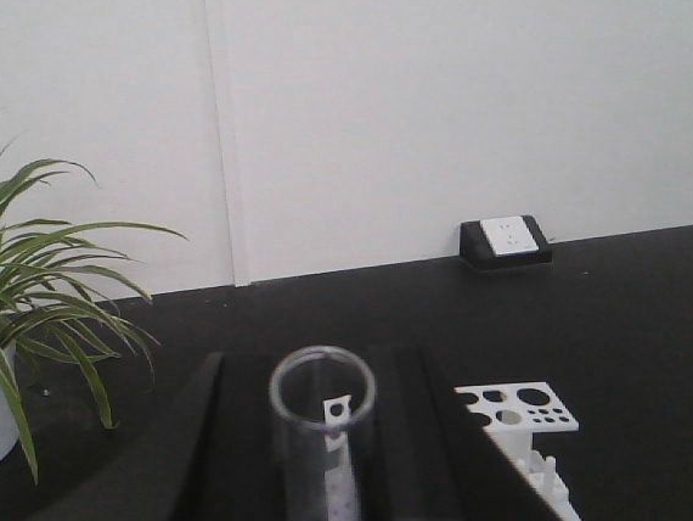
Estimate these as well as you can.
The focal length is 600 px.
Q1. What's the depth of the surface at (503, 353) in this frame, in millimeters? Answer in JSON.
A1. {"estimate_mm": 848}

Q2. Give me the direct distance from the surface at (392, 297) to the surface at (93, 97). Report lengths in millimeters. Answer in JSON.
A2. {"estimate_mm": 580}

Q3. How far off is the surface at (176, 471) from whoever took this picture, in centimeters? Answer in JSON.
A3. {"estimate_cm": 7.7}

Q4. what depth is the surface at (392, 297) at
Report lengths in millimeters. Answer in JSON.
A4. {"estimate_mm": 1022}

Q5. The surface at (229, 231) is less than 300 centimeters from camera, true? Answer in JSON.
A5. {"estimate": true}

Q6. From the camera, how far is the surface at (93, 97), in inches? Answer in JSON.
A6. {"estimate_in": 36.4}

